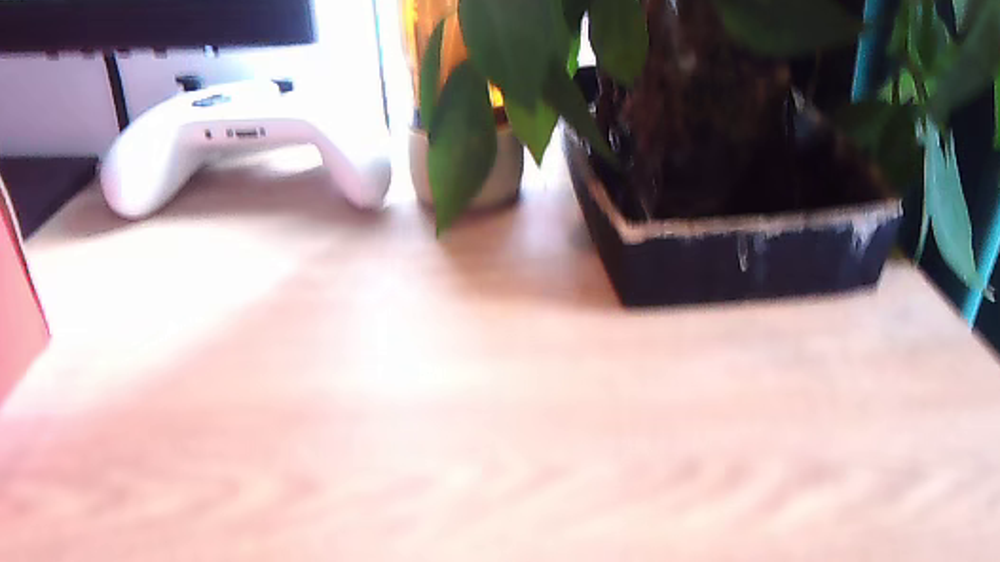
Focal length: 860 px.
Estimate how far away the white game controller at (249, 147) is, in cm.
46.0
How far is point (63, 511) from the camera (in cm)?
29.4
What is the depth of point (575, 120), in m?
0.370
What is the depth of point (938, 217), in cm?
39.7
